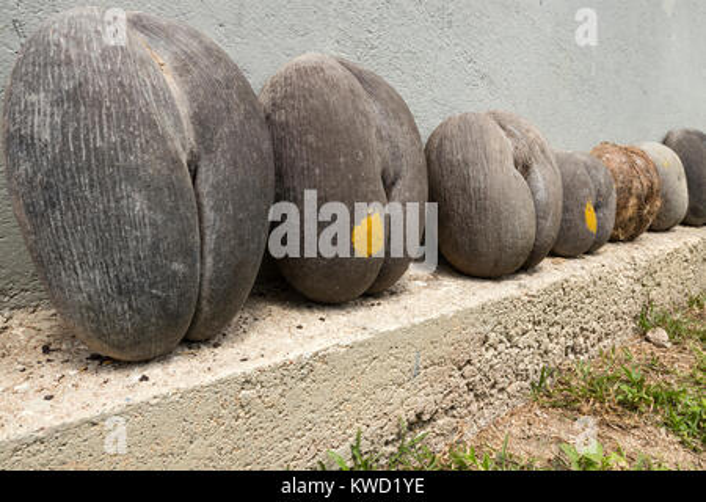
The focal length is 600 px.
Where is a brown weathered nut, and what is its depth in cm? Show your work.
Position in the image: (493, 193)
Edges: (477, 113), (509, 272)
Size in pixels = √((509 − 477)² + (272 − 113)²) = 162 px
True size ≈ 25.0 cm
Distance = focal length × true size ÷ size in pixels = 600 × 25.0 ÷ 162 = 92.6 cm
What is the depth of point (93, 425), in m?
0.547
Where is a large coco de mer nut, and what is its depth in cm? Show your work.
Position in the image: (342, 163)
Edges: (330, 57), (358, 295)
Size in pixels = √((358 − 330)² + (295 − 57)²) = 240 px
True size ≈ 30.2 cm
Distance = focal length × true size ÷ size in pixels = 600 × 30.2 ÷ 240 = 75.5 cm
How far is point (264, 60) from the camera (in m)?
0.875
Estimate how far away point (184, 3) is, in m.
0.790
